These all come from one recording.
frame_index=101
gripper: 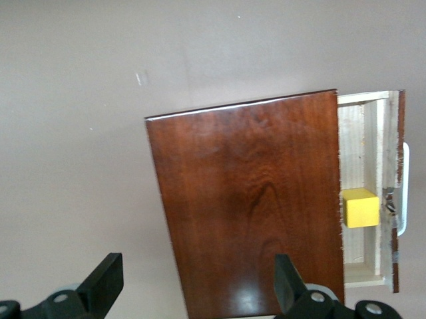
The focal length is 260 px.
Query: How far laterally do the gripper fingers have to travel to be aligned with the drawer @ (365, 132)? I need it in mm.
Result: 254 mm to the right
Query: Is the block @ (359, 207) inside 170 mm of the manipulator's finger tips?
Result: Nope
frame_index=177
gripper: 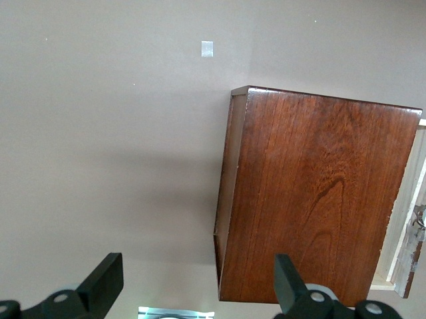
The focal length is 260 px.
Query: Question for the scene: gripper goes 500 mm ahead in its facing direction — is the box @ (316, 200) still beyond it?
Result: Nope
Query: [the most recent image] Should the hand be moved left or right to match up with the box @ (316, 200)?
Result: Right
